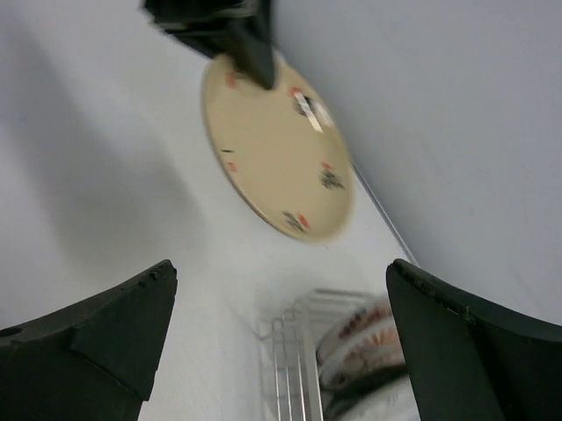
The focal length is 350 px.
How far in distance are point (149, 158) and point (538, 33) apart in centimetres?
61.2

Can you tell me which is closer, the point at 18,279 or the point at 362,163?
the point at 18,279

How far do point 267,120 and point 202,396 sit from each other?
0.279 metres

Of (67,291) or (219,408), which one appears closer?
(67,291)

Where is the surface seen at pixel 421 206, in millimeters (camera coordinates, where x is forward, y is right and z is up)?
(718, 294, 9)

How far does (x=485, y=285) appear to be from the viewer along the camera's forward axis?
0.681 metres

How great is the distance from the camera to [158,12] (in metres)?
0.206

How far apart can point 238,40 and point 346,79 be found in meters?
0.591

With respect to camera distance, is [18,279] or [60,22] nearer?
[18,279]

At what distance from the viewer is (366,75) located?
28.04 inches

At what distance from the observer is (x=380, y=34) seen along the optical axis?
673mm

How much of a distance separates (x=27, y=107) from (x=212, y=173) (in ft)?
0.707

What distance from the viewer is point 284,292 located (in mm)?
469

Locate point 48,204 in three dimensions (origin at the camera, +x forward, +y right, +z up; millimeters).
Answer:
(336, -226, 6)

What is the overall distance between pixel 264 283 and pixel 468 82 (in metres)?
0.506

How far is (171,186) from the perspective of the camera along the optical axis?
0.431 meters

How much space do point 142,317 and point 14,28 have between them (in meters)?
0.453

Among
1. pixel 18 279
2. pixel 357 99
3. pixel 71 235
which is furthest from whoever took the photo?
pixel 357 99

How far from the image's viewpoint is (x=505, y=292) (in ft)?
2.174

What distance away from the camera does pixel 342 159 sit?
1.034 feet

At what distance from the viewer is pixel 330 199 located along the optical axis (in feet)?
0.944

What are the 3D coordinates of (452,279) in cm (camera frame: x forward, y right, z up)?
(71.7, 36.0, -14.6)

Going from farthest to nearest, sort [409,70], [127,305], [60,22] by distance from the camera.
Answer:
1. [409,70]
2. [60,22]
3. [127,305]
